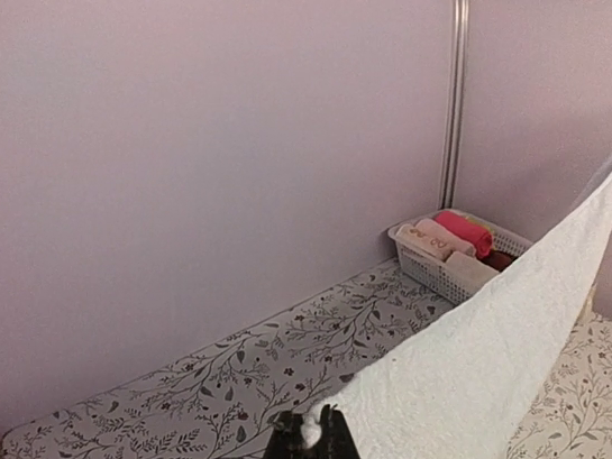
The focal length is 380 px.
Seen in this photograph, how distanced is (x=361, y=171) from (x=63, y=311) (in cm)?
60.3

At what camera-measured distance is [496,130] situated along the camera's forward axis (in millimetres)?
841

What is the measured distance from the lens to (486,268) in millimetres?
690

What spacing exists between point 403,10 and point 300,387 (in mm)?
753

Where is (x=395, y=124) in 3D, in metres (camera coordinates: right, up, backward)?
(0.195, 0.230, -0.796)

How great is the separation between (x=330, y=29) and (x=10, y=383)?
0.786m

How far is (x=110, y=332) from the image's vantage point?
21.04 inches

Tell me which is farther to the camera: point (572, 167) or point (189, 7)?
point (572, 167)

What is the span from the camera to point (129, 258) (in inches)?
20.56

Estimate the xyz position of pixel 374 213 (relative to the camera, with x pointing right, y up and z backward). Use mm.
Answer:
(153, 35, -847)

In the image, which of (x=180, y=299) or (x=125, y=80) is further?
(x=180, y=299)

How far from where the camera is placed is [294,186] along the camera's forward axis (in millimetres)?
677

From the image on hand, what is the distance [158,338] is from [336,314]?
0.346m

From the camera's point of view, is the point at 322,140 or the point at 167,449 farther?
the point at 322,140

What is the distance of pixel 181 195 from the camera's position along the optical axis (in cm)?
54.5

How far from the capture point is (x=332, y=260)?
2.668ft

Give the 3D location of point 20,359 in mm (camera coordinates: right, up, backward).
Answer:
(-427, -193, -441)

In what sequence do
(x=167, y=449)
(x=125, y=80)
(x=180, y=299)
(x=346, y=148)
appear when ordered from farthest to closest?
(x=346, y=148) → (x=180, y=299) → (x=167, y=449) → (x=125, y=80)

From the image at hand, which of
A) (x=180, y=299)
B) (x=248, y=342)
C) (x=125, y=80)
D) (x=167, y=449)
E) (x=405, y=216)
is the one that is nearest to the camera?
(x=125, y=80)

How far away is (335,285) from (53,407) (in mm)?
623

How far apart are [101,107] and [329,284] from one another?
584 mm

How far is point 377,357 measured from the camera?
0.640 meters

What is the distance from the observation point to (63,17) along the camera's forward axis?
350mm
